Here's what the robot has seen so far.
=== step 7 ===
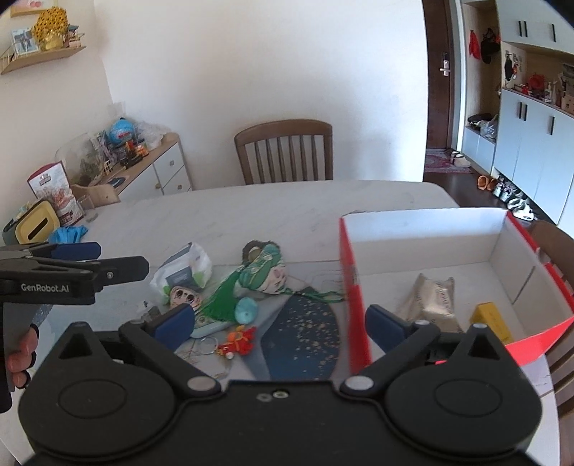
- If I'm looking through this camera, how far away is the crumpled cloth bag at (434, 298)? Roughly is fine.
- Roughly 293 mm.
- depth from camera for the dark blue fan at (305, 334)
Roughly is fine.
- Maybe 335 mm.
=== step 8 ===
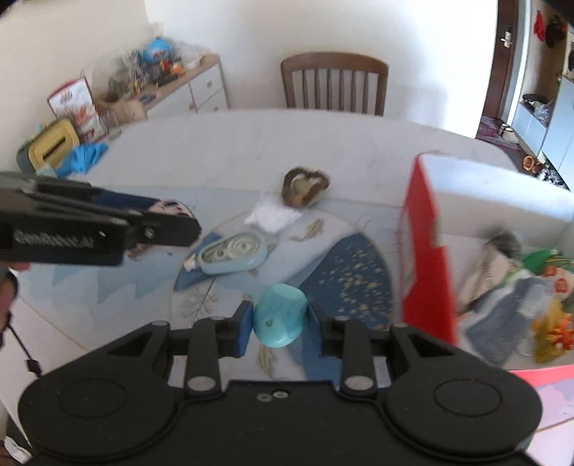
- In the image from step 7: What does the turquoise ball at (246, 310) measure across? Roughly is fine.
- Best guess: 32 mm.
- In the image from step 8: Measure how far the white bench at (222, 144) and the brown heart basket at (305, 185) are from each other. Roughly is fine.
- About 233 mm, straight-line.
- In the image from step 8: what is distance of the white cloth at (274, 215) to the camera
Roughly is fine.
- About 331 mm.
